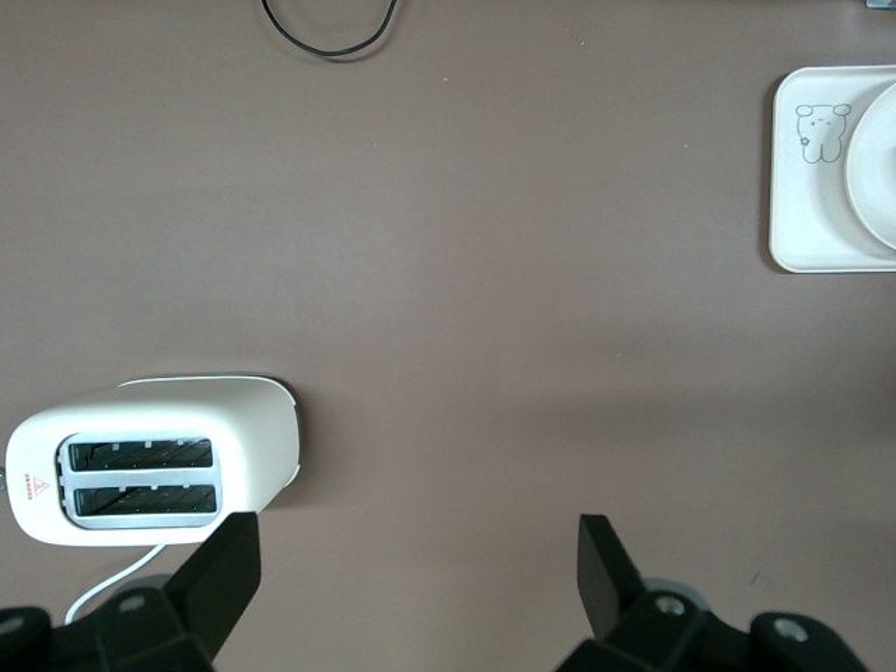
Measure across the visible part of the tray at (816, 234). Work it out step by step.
Actual size ≈ 22.3 cm
Edges: (833, 67), (833, 272)
Size in the image = 272 - 67 = 205 px
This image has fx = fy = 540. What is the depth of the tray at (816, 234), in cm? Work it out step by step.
Distance from the camera = focal length × actual size / size in the image = 540 × 22.3 / 205 = 58.7 cm
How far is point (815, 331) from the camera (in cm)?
61.9
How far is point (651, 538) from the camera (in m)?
0.64
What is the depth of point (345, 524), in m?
0.64
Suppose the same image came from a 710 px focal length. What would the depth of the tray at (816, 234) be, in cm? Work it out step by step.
Distance from the camera = focal length × actual size / size in the image = 710 × 22.3 / 205 = 77.2 cm
